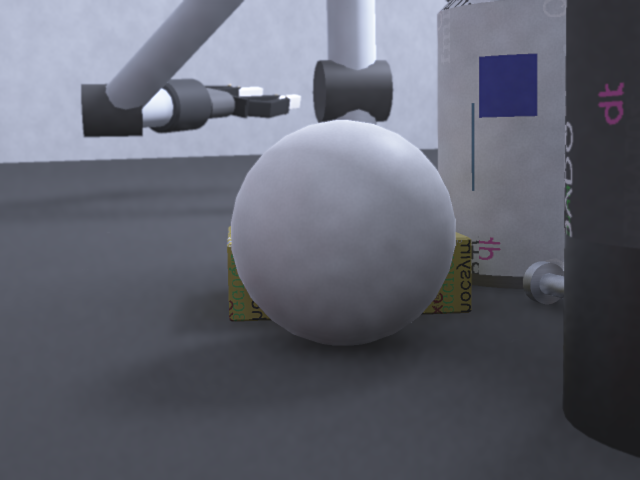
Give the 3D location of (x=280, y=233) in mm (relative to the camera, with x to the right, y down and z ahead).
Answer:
(-11, -2, 242)

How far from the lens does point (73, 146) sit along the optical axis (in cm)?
367.3

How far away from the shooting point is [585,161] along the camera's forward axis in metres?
0.181

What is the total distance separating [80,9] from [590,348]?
3745mm

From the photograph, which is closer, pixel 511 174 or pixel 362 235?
pixel 362 235

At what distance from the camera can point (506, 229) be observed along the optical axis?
0.358 metres

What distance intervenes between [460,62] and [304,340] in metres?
0.147

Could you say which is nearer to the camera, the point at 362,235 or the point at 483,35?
the point at 362,235

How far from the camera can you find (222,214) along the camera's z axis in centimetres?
77.2

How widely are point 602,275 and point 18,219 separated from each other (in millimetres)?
661

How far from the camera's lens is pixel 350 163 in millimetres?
243

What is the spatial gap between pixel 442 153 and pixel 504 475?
0.762ft

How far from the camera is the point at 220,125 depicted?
4201mm

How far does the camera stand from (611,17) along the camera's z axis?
17.0 centimetres

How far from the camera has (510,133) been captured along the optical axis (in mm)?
354

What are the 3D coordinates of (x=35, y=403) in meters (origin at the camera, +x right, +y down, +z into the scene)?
(-0.068, 0.039, 0.216)
